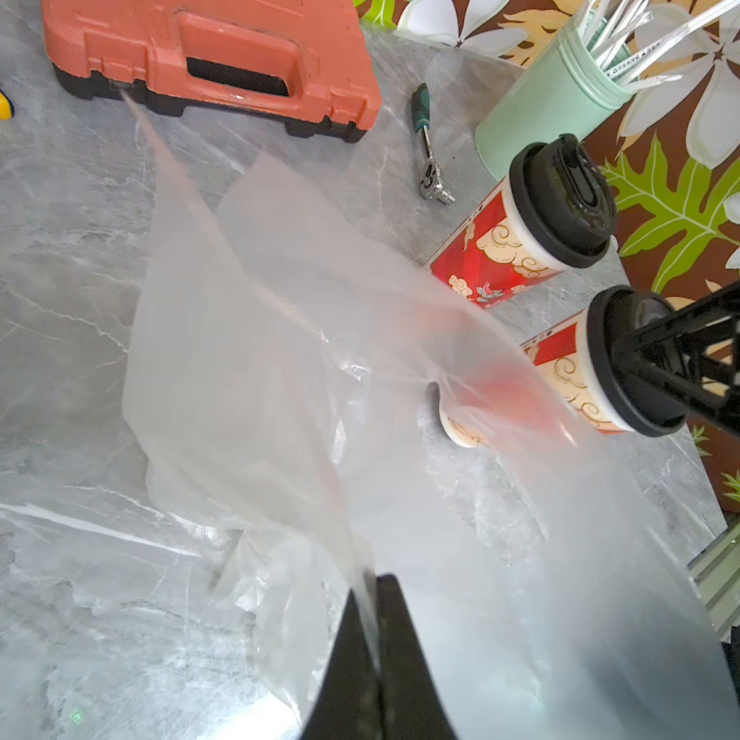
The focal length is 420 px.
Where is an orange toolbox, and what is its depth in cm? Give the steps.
Location: (266, 57)
Edges: (55, 71), (372, 71)
Span in pixels = 372 - 55 = 317 px
True span ~ 26.1 cm
Depth = focal length * true span / span in pixels = 420 * 26.1 / 317 = 34.6 cm
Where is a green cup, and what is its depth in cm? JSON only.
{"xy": [562, 98], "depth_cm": 45.5}
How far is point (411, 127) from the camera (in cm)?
50.3
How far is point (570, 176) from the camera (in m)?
0.273
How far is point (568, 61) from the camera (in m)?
0.434
